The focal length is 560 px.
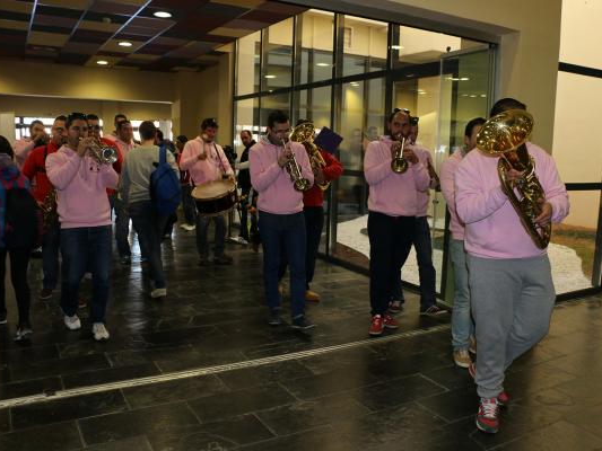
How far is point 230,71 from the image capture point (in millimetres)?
9989

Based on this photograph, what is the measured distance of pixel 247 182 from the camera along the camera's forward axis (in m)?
7.71

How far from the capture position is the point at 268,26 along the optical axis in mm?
8196

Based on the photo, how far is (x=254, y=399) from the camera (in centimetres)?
308

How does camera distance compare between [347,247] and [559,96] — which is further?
[347,247]

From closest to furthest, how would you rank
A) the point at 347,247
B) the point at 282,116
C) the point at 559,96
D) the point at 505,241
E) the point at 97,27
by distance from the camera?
the point at 505,241
the point at 282,116
the point at 559,96
the point at 347,247
the point at 97,27

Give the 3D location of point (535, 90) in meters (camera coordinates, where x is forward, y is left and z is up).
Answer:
(4.45, -1.89, 1.09)

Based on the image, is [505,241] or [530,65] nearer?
[505,241]

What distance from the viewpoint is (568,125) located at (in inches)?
201

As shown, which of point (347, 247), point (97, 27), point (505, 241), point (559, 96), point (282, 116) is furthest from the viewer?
point (97, 27)

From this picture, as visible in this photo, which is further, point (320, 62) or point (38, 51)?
point (38, 51)

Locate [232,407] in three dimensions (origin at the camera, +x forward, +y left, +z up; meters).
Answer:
(2.98, 0.37, -0.98)

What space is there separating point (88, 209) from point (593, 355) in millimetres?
3642

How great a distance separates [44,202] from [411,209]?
2.97 metres

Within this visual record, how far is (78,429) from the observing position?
273 cm

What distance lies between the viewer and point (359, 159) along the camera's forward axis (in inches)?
257

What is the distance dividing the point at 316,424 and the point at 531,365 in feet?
5.46

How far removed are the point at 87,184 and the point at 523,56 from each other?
3.38 meters

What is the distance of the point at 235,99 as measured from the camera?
32.7ft

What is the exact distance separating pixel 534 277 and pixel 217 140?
8.43m

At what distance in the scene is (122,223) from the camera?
21.5ft

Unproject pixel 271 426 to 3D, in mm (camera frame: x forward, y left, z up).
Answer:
(2788, 147, -1011)

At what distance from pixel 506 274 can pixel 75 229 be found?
276cm
